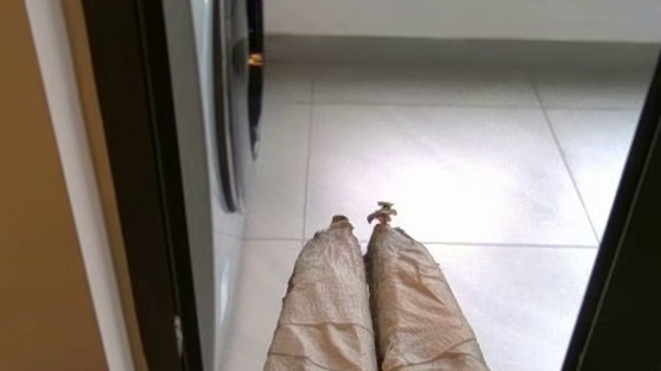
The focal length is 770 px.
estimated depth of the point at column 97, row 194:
0.52 meters
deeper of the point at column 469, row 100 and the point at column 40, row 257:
the point at column 469, row 100
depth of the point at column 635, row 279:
0.66 meters
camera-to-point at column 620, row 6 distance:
2.00 meters
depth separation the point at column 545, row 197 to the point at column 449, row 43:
0.42 meters
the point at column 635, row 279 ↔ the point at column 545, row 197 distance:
0.99 meters
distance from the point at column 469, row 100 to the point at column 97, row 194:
1.48 meters
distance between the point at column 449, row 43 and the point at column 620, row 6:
0.42 meters
